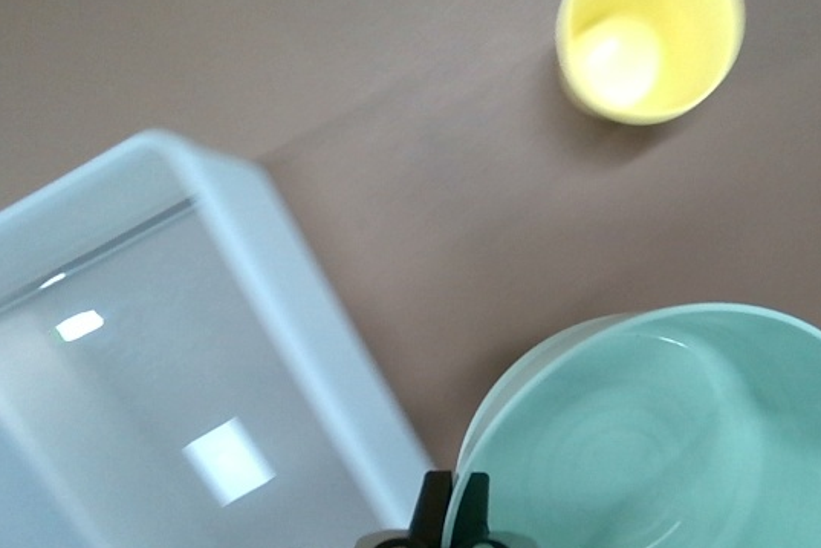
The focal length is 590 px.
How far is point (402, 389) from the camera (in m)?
0.361
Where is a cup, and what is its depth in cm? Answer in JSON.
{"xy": [652, 11], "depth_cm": 30.2}
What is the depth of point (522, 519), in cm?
20.1
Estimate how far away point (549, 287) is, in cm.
34.9
